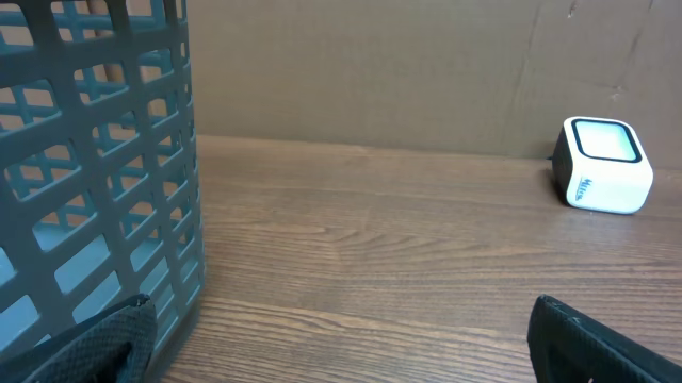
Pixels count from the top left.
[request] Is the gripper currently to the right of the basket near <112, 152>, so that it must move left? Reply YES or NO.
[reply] YES.
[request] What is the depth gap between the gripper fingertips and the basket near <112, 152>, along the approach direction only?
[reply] 6.8 cm.
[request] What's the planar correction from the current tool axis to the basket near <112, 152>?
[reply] 9.8 cm to the left and 2.3 cm up.
